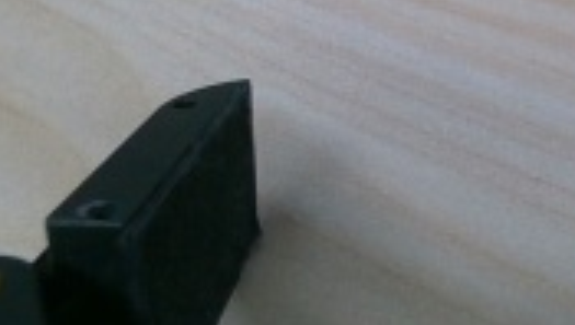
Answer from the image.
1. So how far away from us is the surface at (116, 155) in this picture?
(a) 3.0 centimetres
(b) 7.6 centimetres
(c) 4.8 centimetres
b
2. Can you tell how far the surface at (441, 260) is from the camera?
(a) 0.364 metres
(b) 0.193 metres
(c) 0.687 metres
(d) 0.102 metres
d
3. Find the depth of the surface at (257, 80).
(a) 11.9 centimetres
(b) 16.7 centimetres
a
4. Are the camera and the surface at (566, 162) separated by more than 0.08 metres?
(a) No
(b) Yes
b
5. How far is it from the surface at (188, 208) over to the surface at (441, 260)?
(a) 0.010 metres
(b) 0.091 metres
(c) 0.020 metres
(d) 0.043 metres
d
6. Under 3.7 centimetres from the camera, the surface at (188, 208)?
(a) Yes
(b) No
b
